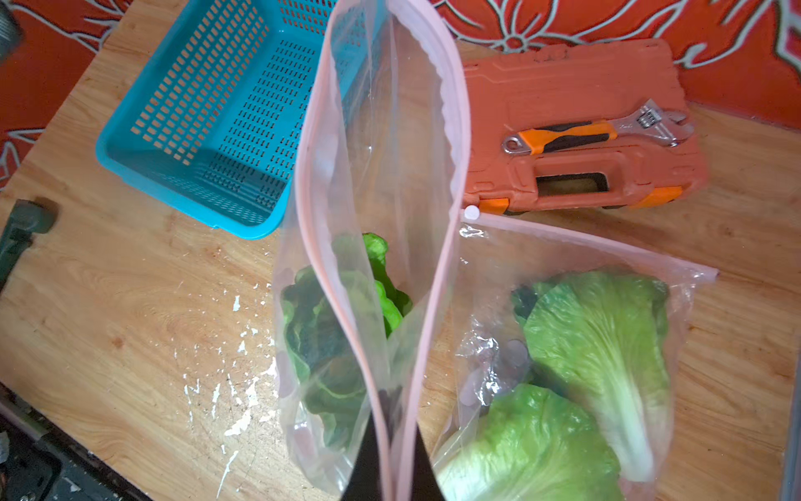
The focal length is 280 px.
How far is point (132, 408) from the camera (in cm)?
36.8
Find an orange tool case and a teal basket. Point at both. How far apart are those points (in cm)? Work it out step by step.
Orange tool case: pixel (560, 84), depth ≈ 34.4 cm
Teal basket: pixel (201, 132), depth ≈ 42.8 cm
Gap in the image plane ≈ 49.8 cm
Depth gap = 42.8 - 34.4 = 8.4 cm
Total distance = √(gap in the image plane² + depth gap²) = √(49.8² + 8.4²) = 50.5 cm
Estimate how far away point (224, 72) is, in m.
0.431
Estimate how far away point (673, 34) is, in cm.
34.6
